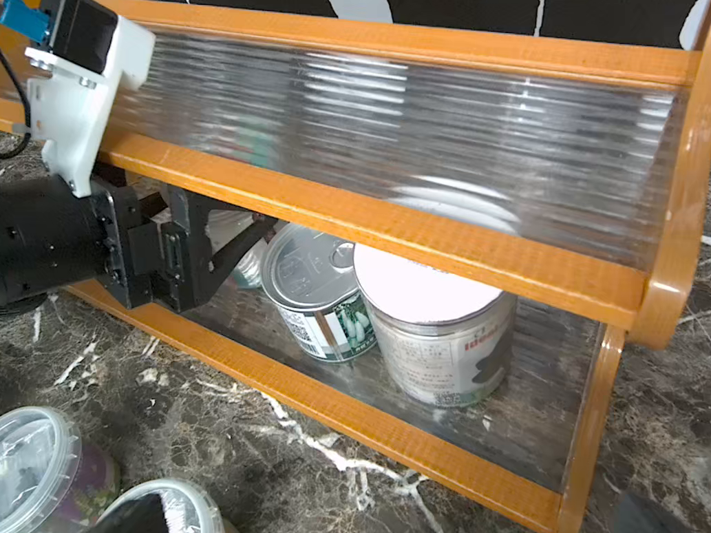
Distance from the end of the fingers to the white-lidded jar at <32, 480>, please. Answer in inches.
10.5 inches
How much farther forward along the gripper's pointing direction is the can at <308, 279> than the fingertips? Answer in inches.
7.3 inches
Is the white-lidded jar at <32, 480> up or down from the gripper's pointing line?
Down
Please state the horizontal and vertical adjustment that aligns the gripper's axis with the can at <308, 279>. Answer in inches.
Left: 1.9 inches and down: 2.1 inches
